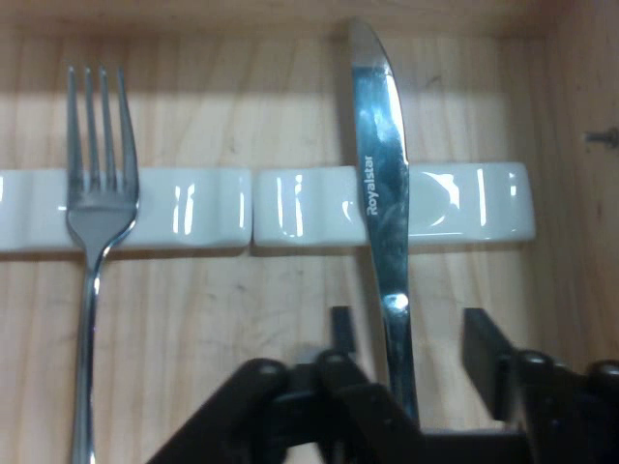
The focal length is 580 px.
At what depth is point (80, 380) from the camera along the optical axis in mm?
223

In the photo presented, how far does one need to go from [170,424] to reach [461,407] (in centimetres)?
11.2

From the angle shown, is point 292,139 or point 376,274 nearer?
point 376,274

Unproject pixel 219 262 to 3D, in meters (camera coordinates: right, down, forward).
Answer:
(-0.037, 0.013, 0.240)

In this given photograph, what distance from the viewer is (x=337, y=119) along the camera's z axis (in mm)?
257

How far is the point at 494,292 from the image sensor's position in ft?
0.79

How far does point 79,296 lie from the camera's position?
0.23 meters

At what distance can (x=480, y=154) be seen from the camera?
0.26 meters

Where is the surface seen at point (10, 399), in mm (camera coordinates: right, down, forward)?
(-114, 64, 224)

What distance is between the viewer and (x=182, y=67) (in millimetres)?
262

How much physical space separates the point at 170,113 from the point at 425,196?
11.5cm

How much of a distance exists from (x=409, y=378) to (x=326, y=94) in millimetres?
127

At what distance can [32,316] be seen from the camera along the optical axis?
232 millimetres

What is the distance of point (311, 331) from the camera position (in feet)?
0.77

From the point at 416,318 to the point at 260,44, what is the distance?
13.9 cm

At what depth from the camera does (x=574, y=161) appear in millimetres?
241

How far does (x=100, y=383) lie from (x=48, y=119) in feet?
0.38

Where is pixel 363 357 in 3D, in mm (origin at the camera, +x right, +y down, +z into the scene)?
(21, 50, 231)

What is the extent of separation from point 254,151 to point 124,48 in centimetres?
7.6

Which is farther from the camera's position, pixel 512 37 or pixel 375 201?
pixel 512 37

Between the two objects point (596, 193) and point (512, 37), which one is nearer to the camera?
point (596, 193)
